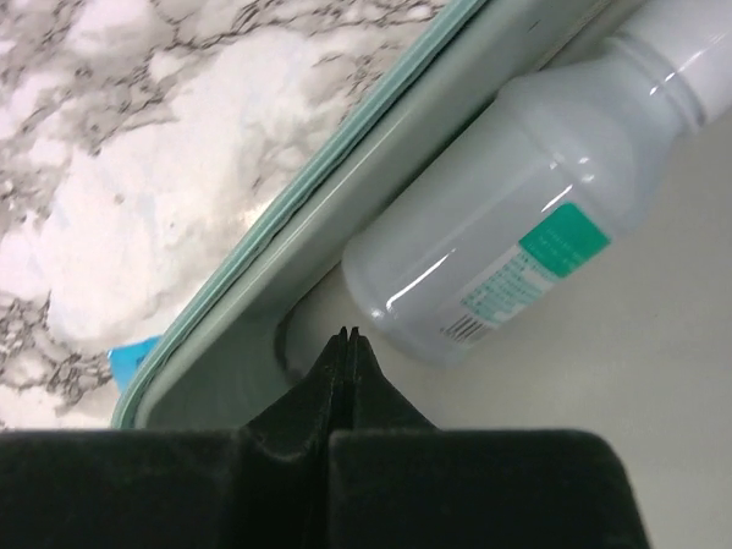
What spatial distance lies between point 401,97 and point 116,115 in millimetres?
161

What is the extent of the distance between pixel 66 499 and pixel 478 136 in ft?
0.33

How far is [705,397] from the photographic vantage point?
0.471 feet

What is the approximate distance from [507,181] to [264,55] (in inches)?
4.16

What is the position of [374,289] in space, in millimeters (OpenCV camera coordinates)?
(2, 4, 119)

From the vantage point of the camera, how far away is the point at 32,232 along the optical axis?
0.23 meters

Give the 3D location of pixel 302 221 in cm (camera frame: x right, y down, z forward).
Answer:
(-1.1, -0.9, 8.6)

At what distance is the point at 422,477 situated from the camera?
0.104ft

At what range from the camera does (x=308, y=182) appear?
0.273 ft

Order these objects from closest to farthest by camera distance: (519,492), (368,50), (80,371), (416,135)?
(519,492), (416,135), (368,50), (80,371)

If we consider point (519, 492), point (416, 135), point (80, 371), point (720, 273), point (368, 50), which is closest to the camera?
point (519, 492)

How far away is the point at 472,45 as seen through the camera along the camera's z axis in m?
0.07

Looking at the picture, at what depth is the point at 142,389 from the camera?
10.6 cm

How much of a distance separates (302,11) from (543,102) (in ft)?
0.31

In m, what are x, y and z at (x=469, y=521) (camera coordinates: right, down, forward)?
(0.007, 0.016, 0.030)

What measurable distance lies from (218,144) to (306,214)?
111 mm

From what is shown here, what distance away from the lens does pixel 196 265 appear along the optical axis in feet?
0.66

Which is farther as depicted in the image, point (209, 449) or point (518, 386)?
point (518, 386)

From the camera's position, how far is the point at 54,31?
7.48 inches

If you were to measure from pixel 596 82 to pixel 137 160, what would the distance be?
170 mm

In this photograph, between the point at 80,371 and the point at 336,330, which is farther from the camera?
the point at 80,371

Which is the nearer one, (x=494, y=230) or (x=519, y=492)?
(x=519, y=492)

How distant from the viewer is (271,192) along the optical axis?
0.18 metres
